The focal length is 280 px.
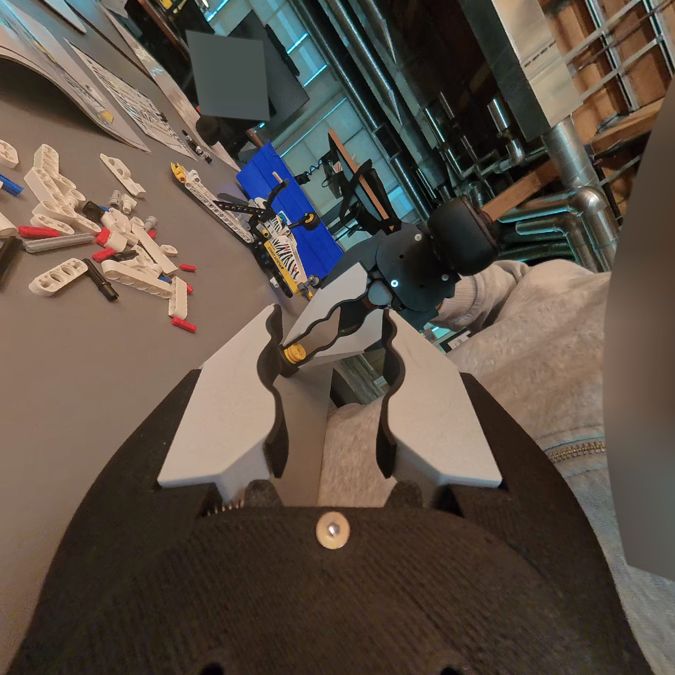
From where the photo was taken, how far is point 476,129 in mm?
3734

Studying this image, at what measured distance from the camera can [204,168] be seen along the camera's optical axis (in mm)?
464

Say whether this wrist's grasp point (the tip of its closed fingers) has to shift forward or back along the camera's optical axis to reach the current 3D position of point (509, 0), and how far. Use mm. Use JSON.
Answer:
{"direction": "forward", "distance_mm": 1822}

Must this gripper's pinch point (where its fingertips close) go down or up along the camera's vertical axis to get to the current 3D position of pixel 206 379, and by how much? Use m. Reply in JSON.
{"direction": "down", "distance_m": 0.028}

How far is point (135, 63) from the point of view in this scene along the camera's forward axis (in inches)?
19.48

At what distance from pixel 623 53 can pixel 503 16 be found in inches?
44.25

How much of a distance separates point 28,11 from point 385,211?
1744mm

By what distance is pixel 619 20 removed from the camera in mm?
2147

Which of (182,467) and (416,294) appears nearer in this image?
(182,467)

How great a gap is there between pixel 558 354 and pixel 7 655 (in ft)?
0.958

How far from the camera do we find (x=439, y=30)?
3.293 metres

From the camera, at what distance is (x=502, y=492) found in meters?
0.060

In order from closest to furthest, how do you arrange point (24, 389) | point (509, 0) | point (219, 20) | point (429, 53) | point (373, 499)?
point (24, 389)
point (373, 499)
point (509, 0)
point (429, 53)
point (219, 20)

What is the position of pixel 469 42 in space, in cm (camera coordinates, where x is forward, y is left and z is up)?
(304.3, -142.2, 317.1)

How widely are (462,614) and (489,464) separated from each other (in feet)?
0.102

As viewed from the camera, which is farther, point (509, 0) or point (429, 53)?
point (429, 53)

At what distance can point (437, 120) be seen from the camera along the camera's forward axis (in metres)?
4.064

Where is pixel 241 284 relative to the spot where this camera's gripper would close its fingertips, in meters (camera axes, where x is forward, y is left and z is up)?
(0.155, 0.104, 0.043)

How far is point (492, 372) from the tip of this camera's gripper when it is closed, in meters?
0.177

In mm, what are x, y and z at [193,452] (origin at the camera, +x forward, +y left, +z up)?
(67, 34, -27)

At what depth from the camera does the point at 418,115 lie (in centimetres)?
421.1

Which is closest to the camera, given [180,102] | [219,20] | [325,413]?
[325,413]

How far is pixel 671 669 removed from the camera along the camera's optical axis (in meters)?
0.102

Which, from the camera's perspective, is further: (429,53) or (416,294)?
(429,53)

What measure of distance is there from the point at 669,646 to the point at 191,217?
0.416m

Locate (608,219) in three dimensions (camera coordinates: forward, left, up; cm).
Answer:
(214.4, -205.4, 89.3)

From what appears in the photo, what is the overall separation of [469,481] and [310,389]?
241mm
